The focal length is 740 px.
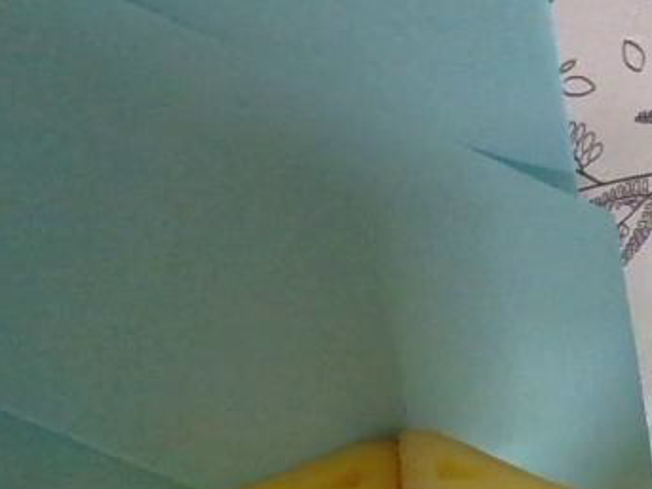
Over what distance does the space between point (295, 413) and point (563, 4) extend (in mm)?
55

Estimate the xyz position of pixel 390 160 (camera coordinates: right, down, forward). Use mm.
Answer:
(7, -9, 76)

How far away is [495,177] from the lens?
0.085 m

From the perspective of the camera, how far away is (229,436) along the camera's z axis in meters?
0.078

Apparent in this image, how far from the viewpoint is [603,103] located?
0.299 ft

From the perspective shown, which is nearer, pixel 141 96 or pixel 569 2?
pixel 141 96

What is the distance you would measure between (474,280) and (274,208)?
0.029 meters

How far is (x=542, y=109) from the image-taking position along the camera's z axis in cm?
8.5

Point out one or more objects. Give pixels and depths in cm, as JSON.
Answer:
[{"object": "paper", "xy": [149, 215], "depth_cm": 6.5}]

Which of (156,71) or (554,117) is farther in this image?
(554,117)

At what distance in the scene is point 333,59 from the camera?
0.226ft

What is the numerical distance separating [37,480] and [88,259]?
0.021 meters

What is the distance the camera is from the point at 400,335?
0.085m

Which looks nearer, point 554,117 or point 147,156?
point 147,156

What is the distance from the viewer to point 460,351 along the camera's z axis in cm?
9.1

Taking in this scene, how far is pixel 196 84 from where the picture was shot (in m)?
0.063

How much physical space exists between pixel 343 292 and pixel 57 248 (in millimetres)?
29

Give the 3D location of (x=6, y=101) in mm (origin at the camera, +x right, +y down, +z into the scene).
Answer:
(-24, -11, 56)
